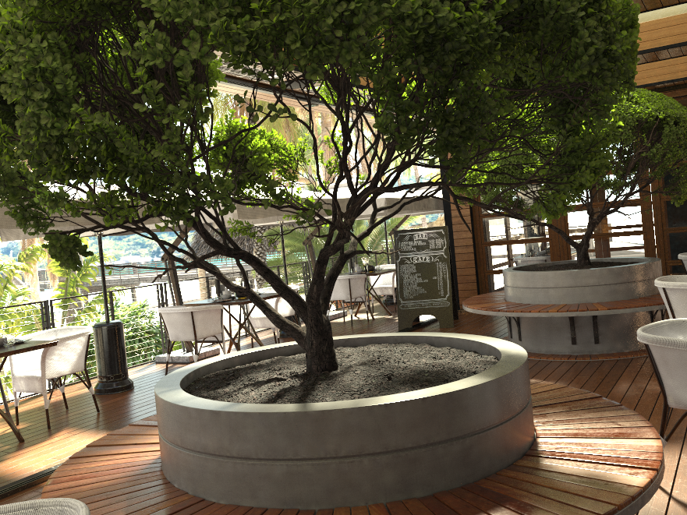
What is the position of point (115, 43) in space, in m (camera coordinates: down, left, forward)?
(-0.79, 0.84, 2.51)

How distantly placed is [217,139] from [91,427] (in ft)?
9.98

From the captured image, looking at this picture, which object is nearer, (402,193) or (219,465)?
(219,465)

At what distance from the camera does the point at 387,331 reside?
9.67 meters

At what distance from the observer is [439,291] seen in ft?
31.6

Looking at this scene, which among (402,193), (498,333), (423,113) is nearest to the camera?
(423,113)

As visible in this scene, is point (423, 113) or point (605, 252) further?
point (605, 252)

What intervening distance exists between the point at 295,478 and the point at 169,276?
7.00 metres

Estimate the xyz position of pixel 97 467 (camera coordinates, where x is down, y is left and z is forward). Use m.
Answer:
(0.90, 1.05, 2.95)

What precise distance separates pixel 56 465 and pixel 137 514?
2.67 metres

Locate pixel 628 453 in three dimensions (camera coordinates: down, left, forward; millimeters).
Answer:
(714, -1037, 2552)

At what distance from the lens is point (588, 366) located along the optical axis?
6.39 m

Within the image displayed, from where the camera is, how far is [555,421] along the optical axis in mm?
3023

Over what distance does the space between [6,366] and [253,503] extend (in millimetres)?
24286

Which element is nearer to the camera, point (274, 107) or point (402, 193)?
point (274, 107)

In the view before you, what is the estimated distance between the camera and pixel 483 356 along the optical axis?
10.5 feet

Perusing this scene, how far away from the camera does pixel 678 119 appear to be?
631cm

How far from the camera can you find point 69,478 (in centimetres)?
284

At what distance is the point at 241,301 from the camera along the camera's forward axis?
7991 mm

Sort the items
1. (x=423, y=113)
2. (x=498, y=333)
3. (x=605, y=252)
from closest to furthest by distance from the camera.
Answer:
1. (x=423, y=113)
2. (x=498, y=333)
3. (x=605, y=252)

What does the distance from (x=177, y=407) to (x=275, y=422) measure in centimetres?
46

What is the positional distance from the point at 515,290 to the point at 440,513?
537 centimetres

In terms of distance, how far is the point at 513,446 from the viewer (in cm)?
259
